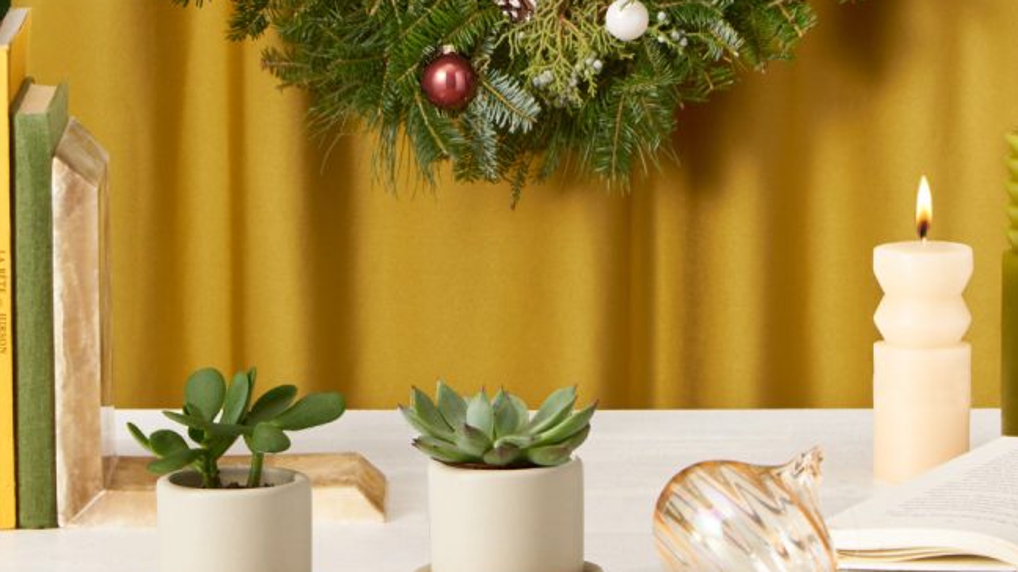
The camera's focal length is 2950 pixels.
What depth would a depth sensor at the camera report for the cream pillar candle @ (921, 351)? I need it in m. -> 1.49
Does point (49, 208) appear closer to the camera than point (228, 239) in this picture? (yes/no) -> Yes.
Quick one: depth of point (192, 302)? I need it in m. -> 2.03
